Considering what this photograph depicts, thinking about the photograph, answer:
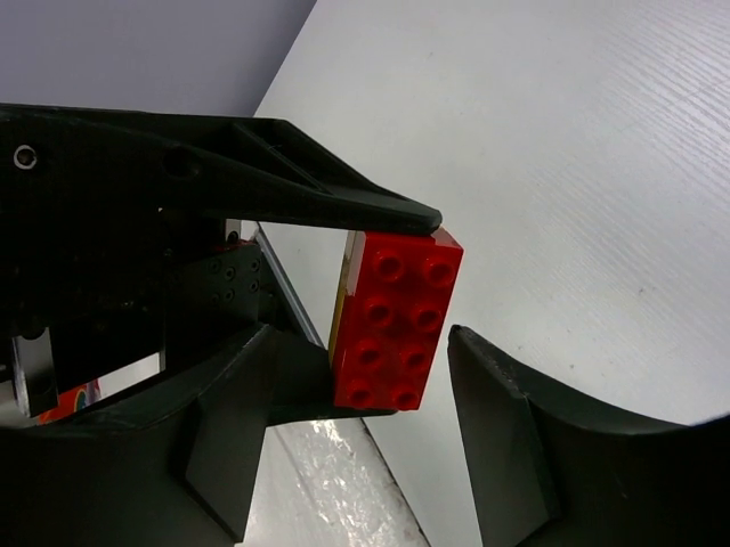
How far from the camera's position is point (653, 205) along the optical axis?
28.9 centimetres

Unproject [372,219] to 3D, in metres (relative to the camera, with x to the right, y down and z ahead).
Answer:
(0.004, -0.016, 0.140)

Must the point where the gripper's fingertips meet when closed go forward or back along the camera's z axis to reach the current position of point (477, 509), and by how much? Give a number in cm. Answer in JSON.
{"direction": "back", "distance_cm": 3.4}

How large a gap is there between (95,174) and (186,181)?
2.2cm

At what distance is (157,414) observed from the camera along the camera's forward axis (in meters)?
0.08

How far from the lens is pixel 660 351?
0.913 ft

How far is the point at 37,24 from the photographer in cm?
48.6

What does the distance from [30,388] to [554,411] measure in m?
0.15

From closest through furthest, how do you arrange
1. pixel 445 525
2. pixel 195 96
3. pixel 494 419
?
pixel 494 419, pixel 445 525, pixel 195 96

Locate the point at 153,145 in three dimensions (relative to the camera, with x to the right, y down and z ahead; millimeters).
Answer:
(-55, -33, 117)

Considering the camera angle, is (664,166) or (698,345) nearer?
(698,345)

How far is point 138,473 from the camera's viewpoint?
6.3cm

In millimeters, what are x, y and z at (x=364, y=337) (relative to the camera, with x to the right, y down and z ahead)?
(1, 22, 147)

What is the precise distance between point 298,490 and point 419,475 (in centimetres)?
17.0

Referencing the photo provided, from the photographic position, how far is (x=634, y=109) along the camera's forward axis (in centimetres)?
30.2

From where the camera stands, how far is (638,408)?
283 millimetres

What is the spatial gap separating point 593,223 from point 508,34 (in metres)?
0.18

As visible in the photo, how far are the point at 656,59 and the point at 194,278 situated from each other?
322mm

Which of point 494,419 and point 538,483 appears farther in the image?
point 494,419

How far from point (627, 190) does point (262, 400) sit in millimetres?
282

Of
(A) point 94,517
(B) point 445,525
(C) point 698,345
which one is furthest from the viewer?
(B) point 445,525

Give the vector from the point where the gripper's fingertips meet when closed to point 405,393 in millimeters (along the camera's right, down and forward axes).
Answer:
(15, 21, 6)

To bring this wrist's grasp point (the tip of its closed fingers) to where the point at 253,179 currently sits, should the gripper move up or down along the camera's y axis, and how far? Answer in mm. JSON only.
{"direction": "up", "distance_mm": 47}

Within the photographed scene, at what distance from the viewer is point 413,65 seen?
1.440ft

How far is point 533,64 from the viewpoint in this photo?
0.35 meters

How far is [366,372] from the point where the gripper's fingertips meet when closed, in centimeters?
1.4

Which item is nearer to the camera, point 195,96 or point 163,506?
point 163,506
